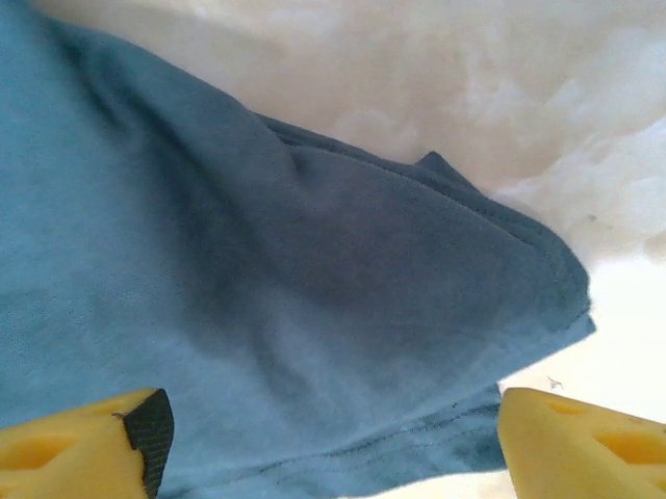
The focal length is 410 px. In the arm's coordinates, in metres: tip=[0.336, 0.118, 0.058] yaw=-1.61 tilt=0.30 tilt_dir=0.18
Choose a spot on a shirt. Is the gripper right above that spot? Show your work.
Shirt: at (313, 282)
Where the gripper would land: (341, 356)
Offset right in the picture ≈ -0.009 m
Offset up in the picture ≈ 0.022 m
Picture right, in the arm's axes = (cos(yaw), sin(yaw)) = (cos(-1.61), sin(-1.61)) = (-0.039, -0.999)
Picture up, in the arm's axes = (-sin(yaw), cos(yaw)) = (0.999, -0.039)
Move = offset right * picture right + offset up * picture up = -0.009 * (-0.039, -0.999) + 0.022 * (0.999, -0.039) = (0.022, 0.008) m
Goal = tip + move = (0.336, 0.118) + (0.022, 0.008) = (0.358, 0.126) m
Distance to move = sqrt(0.022^2 + 0.008^2) = 0.023 m
Lined up (within 0.02 m)? 0.023 >= 0.02, so no
